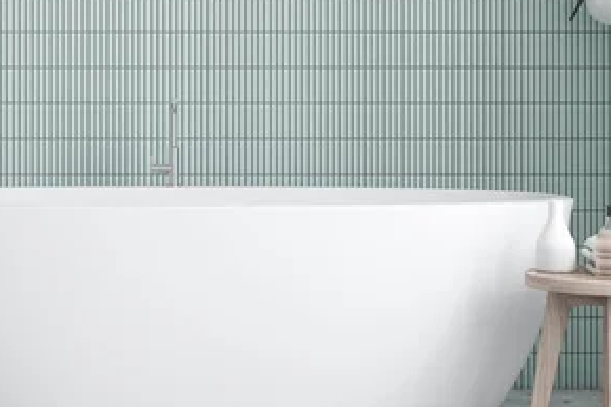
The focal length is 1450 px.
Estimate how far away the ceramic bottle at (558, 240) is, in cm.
295.3
